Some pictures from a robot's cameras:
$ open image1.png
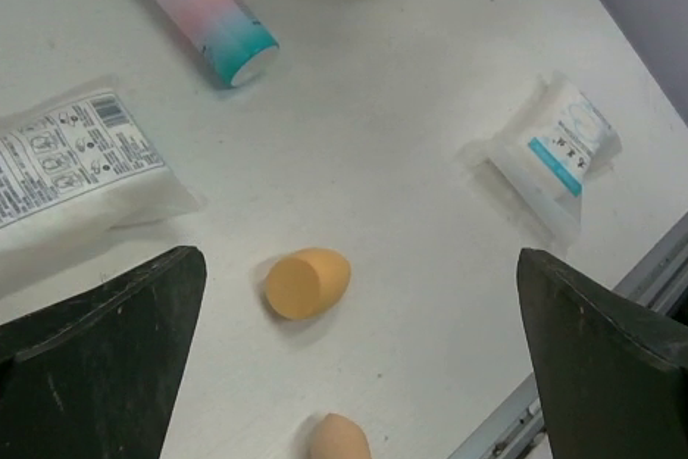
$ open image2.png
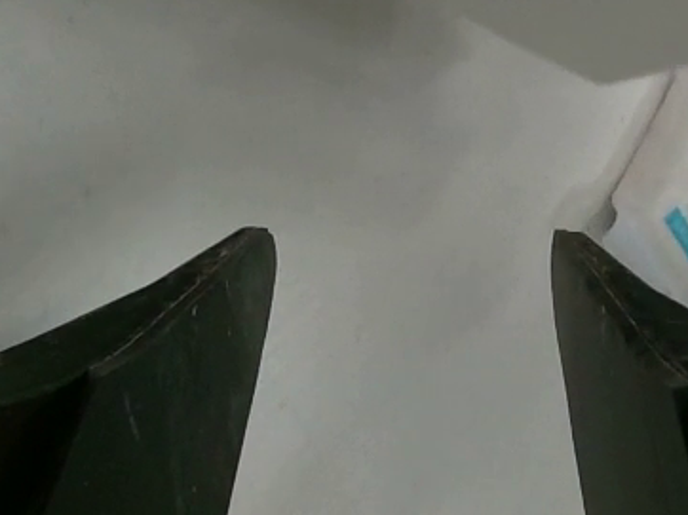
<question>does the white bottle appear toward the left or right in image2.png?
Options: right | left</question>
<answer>right</answer>
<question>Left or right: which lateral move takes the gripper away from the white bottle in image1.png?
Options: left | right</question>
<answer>right</answer>
